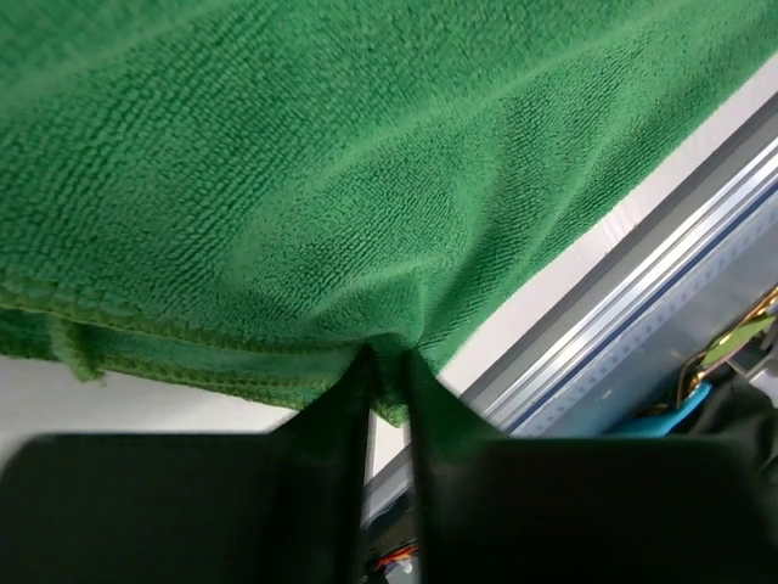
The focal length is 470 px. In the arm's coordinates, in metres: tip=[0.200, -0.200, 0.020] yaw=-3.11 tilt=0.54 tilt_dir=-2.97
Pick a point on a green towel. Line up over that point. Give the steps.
Green towel: at (365, 183)
Spot straight below the gripper: (385, 346)
Gap right in the picture ≈ -0.005 m
Gap up in the picture ≈ 0.063 m
Picture right, in the arm's axes = (cos(yaw), sin(yaw)) = (cos(-3.11), sin(-3.11)) = (-1.000, -0.032)
Picture up, in the arm's axes = (-sin(yaw), cos(yaw)) = (0.032, -1.000)
Move = gap right × picture right + gap up × picture up = -0.005 × (-1.000, -0.032) + 0.063 × (0.032, -1.000) = (0.007, -0.063) m
Target = tip + move = (0.200, -0.200) + (0.007, -0.063) = (0.207, -0.263) m
Length of the move = √(0.007² + (-0.063)²) = 0.063 m
Lined up before moving (within 0.02 m)? 0.063 ≥ 0.02, so no
